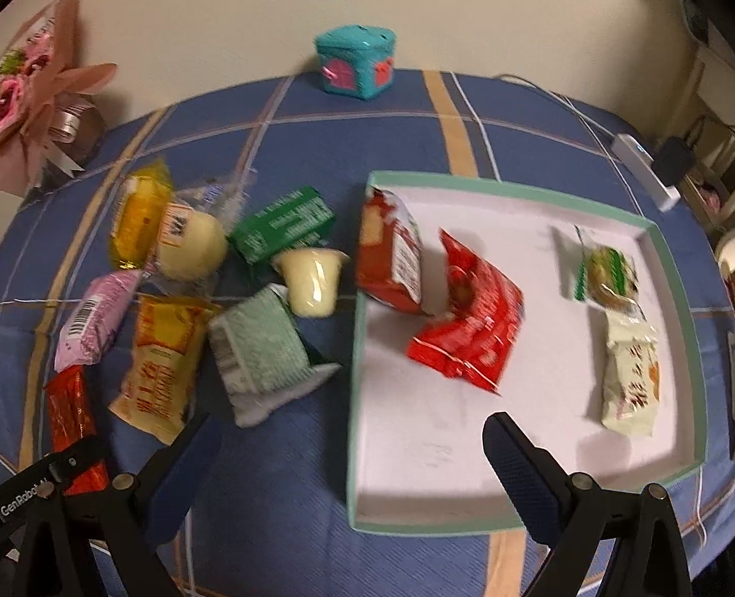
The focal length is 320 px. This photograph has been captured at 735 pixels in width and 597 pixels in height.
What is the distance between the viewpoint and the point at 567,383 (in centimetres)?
17.8

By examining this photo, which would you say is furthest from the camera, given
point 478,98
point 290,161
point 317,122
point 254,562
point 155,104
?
point 155,104

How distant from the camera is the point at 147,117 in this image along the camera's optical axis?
14.83 inches

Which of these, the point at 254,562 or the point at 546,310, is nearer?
the point at 254,562

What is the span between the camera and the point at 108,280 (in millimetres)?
187

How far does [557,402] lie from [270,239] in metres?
0.222

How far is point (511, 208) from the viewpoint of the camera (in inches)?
9.32

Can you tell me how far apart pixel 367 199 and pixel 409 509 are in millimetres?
190

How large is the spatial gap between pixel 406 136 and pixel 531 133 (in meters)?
0.158

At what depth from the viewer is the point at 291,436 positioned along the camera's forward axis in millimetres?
170

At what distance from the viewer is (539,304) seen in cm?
20.4

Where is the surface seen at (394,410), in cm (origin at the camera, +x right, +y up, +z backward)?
(1.7, -6.5, -17.6)

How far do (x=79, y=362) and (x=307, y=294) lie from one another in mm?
187

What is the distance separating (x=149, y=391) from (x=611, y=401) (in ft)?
0.962

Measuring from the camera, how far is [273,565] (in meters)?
0.131

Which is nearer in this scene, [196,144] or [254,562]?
[254,562]

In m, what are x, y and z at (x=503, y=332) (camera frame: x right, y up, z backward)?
(0.075, -0.017, -0.163)

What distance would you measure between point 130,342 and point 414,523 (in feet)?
0.793

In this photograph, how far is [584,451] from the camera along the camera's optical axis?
15.6 cm

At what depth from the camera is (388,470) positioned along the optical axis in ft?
0.525

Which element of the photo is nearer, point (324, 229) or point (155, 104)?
point (324, 229)

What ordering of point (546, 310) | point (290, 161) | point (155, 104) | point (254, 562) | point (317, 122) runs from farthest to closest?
point (155, 104)
point (317, 122)
point (290, 161)
point (546, 310)
point (254, 562)

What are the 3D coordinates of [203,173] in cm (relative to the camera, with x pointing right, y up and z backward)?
(-16.6, 13.3, -27.7)
